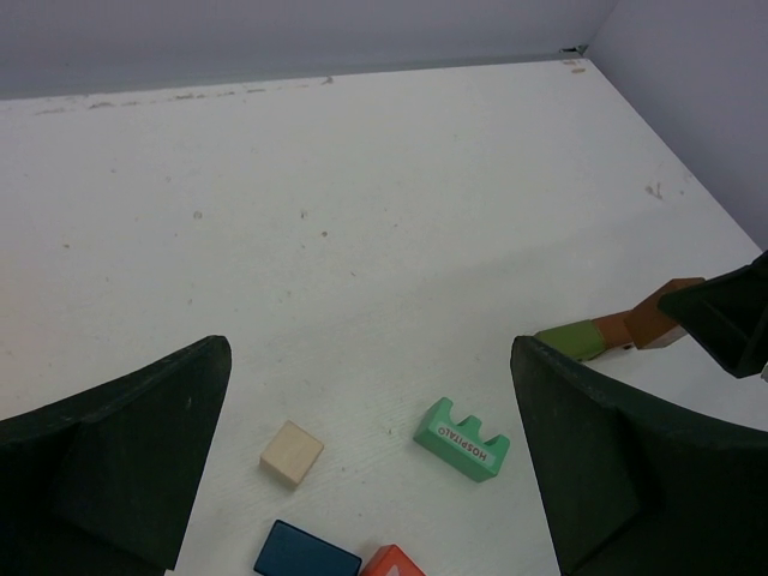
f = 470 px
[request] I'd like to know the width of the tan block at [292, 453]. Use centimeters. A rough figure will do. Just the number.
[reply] 3
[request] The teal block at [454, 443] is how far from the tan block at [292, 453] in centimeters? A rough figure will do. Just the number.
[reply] 11
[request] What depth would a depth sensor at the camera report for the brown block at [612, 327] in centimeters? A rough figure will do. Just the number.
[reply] 42
